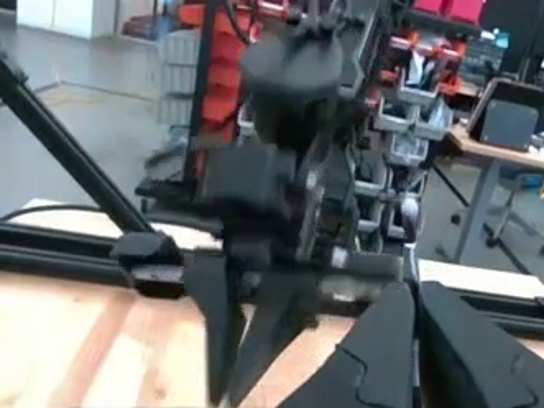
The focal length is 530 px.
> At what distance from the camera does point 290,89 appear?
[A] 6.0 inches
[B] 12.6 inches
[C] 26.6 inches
[B] 12.6 inches
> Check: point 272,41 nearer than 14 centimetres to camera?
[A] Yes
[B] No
[B] No
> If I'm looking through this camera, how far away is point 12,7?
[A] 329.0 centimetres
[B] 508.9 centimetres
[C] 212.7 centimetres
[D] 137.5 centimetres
[B] 508.9 centimetres
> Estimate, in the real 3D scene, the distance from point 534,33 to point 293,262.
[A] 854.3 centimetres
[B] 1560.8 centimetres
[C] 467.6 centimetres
[C] 467.6 centimetres
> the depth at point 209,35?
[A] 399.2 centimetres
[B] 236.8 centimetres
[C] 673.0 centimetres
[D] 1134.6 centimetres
[B] 236.8 centimetres
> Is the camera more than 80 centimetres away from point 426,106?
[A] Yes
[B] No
[A] Yes
